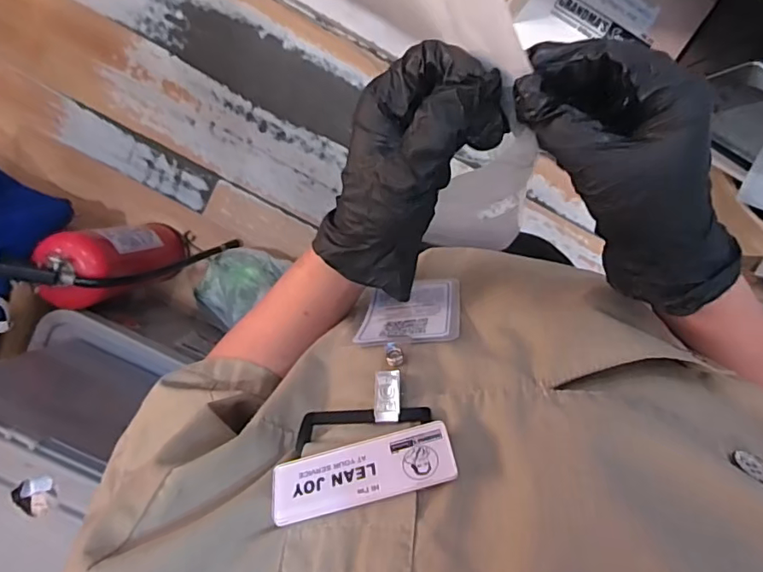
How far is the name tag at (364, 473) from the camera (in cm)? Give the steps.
Endpoints: (272, 497), (452, 448)
Actual size ~ 7.6 cm
Size in pixels = sqrt((452 - 272)**2 + (497 - 448)**2) = 187 px
Focal length ~ 530 px
Distance = focal length * actual size / size in pixels = 530 * 7.6 / 187 = 21.5 cm
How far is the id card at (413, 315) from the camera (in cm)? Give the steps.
Endpoints: (352, 339), (459, 334)
Actual size ~ 6.5 cm
Size in pixels = sqrt((459 - 352)**2 + (339 - 334)**2) = 107 px
Distance = focal length * actual size / size in pixels = 530 * 6.5 / 107 = 32.2 cm
